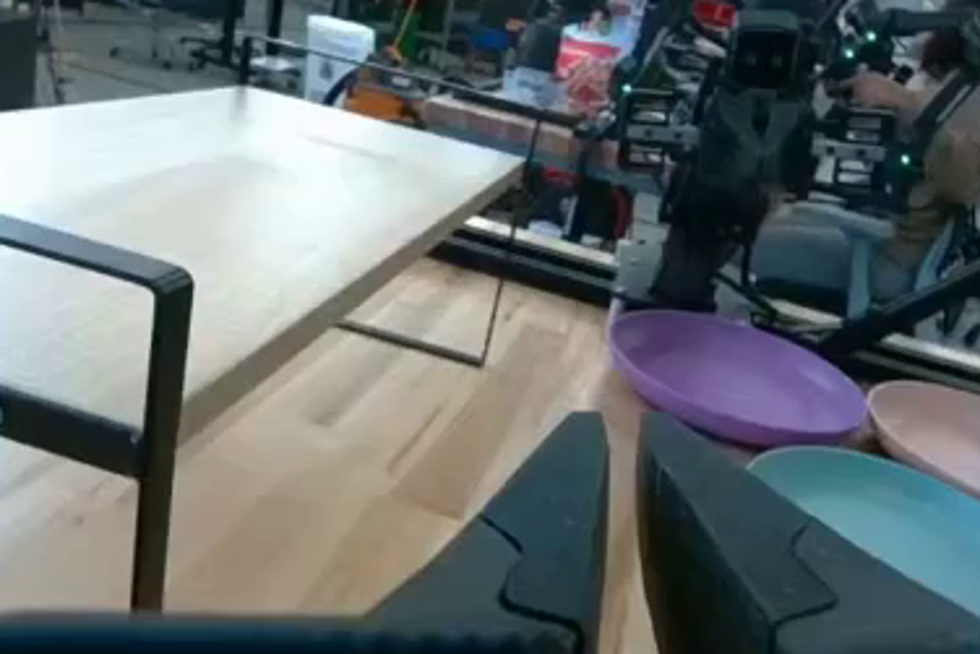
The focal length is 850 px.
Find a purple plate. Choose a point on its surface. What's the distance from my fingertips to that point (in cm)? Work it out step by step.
Where the fingertips would meet: at (631, 451), depth ≈ 11.0 cm
Purple plate: at (736, 379), depth ≈ 68.9 cm
Ahead = object depth - fingertip depth = 68.9 - 11.0 = 57.9 cm
Right of the fingertips ≈ 13.9 cm
Down from the fingertips ≈ 4.2 cm
Total distance = √(ahead² + right² + down²) = √(57.9² + 13.9² + 4.2²) = 59.7 cm
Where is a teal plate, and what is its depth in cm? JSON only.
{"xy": [916, 522], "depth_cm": 53.5}
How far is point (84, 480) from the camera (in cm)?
38.7
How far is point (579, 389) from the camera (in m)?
0.611
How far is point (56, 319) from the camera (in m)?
0.213
